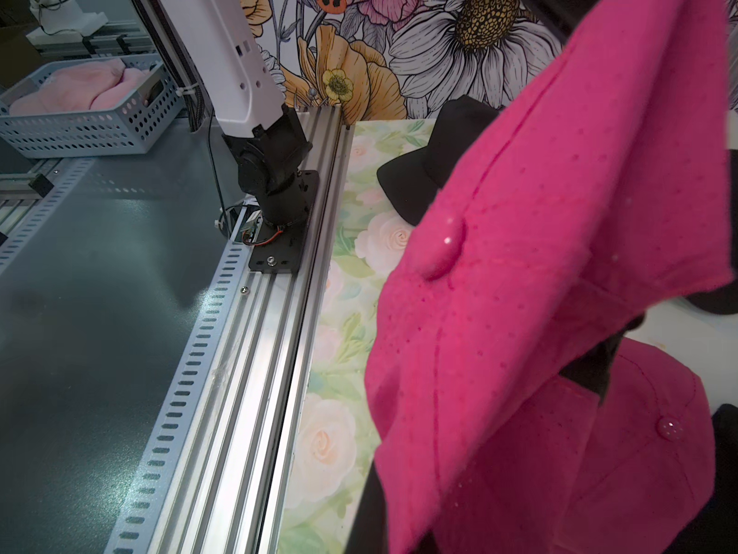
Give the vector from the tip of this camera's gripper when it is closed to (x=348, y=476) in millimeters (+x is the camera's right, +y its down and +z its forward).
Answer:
(-25, 122, 196)

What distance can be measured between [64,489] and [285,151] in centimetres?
39.2

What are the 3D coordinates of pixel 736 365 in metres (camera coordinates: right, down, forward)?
(0.392, 0.088, 0.300)

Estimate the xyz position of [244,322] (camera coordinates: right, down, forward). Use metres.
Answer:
(-0.154, 0.054, 0.397)

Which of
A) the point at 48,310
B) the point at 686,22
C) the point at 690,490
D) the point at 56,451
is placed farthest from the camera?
the point at 48,310

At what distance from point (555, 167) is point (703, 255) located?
1.60 inches

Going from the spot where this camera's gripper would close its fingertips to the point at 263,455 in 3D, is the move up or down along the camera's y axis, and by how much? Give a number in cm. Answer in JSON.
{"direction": "down", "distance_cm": 11.2}

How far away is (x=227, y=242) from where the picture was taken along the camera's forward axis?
475 millimetres

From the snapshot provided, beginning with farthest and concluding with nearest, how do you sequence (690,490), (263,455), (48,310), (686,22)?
(48,310)
(263,455)
(690,490)
(686,22)

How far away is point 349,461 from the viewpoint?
29.6 centimetres

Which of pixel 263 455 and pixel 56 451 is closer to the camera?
pixel 263 455

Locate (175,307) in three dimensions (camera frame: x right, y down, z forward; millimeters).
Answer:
(-251, 38, 419)

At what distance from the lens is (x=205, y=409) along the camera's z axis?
34.1 centimetres

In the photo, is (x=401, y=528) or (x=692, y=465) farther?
(x=692, y=465)

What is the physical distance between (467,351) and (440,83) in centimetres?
66.0

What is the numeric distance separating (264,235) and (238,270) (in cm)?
5.8

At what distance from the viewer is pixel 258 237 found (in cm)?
45.7

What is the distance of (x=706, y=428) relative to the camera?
0.741 feet

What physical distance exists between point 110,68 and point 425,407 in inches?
35.39

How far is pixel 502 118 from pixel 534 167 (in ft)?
0.056

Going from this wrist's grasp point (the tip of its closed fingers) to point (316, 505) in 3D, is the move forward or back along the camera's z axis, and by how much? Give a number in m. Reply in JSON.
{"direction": "forward", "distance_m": 0.187}

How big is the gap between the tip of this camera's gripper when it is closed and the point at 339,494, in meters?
0.234

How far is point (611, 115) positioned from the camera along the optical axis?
5.8 centimetres

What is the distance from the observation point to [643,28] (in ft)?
0.187

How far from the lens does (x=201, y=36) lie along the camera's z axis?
0.297 metres

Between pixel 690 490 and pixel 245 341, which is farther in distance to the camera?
pixel 245 341

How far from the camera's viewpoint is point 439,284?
0.074m
